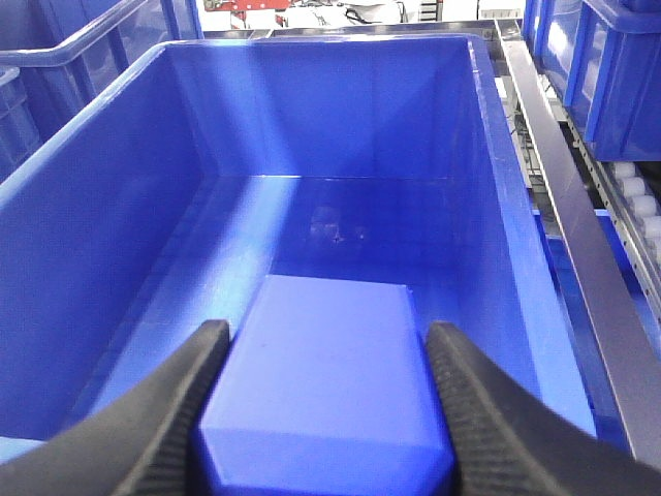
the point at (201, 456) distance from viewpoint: 84mm
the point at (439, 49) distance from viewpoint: 534mm
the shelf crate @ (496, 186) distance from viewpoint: 328mm
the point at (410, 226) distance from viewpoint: 562mm
